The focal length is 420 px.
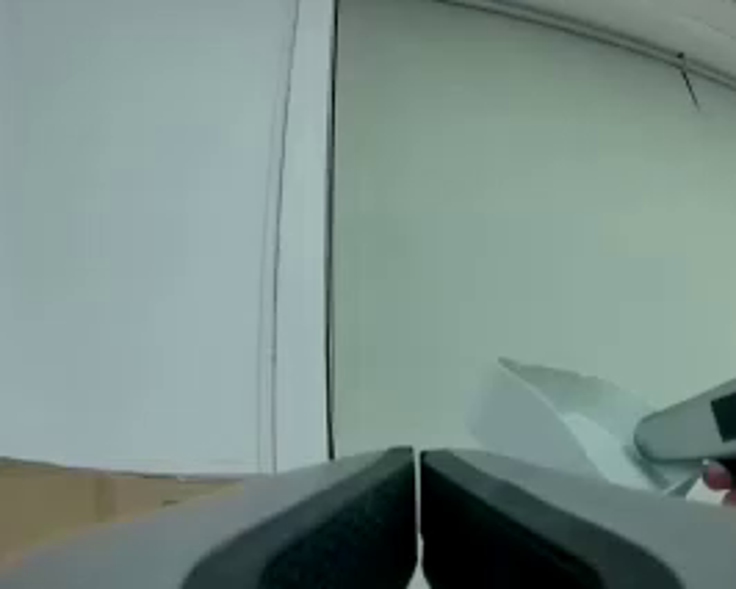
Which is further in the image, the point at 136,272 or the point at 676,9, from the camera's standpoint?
the point at 676,9

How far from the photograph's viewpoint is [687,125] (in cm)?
152.7

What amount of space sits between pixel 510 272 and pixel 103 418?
3.457 ft

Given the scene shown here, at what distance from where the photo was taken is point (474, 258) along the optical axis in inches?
45.46

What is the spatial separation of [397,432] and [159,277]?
63.8cm

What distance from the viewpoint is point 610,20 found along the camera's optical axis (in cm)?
149.1

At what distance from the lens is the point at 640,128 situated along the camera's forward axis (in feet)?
4.73

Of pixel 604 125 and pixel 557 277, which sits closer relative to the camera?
pixel 557 277

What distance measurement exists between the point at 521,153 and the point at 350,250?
0.69 m

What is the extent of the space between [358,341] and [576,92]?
1306mm

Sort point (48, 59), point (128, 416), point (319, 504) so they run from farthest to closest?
1. point (48, 59)
2. point (128, 416)
3. point (319, 504)

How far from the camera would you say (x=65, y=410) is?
71.3 centimetres

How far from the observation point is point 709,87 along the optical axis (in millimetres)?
1679

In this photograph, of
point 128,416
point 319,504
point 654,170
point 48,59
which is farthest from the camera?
point 654,170

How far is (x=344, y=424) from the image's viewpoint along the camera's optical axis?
3.224ft

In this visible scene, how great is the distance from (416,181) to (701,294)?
117.8 centimetres

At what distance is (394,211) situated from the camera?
3.763ft

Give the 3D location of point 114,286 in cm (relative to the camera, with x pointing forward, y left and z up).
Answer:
(78.8, 50.8, 0.9)

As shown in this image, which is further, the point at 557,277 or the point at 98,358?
the point at 557,277

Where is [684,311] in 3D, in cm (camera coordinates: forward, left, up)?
(126.4, -113.6, -8.3)

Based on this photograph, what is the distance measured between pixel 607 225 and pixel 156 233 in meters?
1.34

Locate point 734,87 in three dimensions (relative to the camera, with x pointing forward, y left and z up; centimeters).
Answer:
(173.9, -216.2, 120.6)

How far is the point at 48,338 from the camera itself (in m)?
0.74
